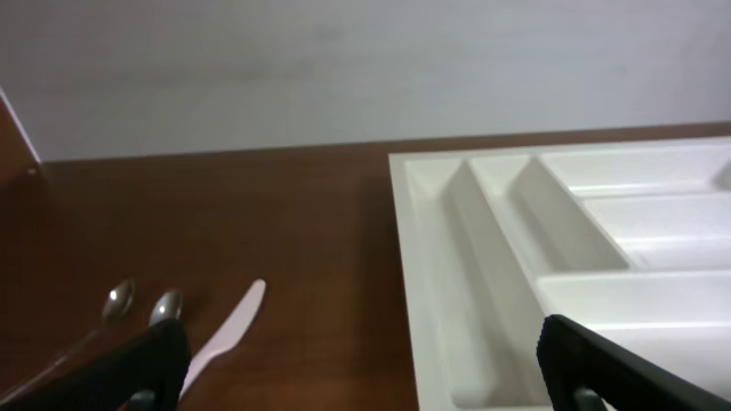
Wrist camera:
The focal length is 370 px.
The lateral shift required before the jaws line up with the pink knife is 11 cm to the left.
Measured at the fingertips, my distance to the thin metal utensil at column 120, row 296 is 32 cm.
In the tool frame, the up-or-down offset from the tool line to the pink knife is 16 cm down.
Measured along the approach axis, the fingertips are short of the pink knife by 15 cm.
